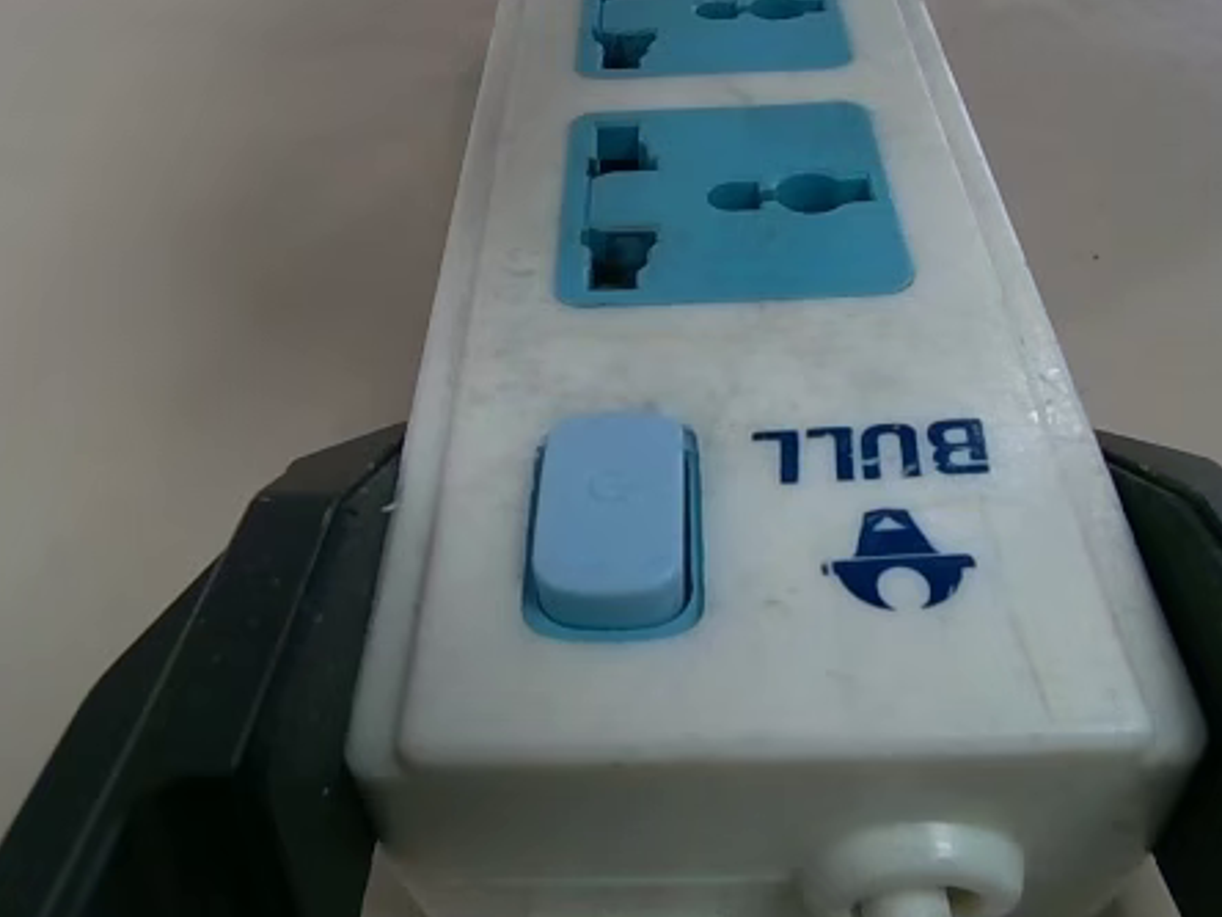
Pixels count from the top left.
Q1. Grasp planning: width of the switch in cm?
A1. For the switch, the width is 1.2 cm.

